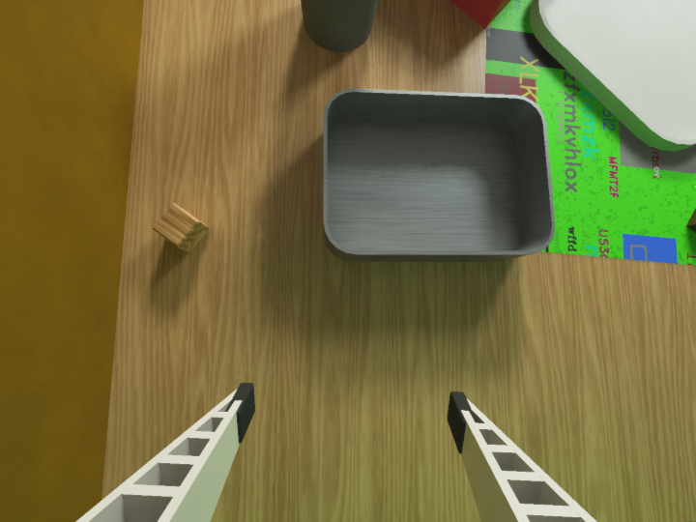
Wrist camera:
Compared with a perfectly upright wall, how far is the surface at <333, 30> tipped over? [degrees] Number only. 2
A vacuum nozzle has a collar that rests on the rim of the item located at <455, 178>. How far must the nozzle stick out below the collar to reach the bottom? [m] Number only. 0.04
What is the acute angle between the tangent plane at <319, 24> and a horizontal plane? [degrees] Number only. 88
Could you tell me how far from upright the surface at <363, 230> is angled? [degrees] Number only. 90
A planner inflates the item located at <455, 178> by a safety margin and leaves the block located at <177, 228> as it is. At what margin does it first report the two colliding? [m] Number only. 0.10
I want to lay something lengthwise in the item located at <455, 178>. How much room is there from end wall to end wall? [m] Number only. 0.18
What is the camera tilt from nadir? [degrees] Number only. 8
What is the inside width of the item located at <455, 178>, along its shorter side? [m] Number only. 0.13
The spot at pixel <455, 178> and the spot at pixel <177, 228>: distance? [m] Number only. 0.24
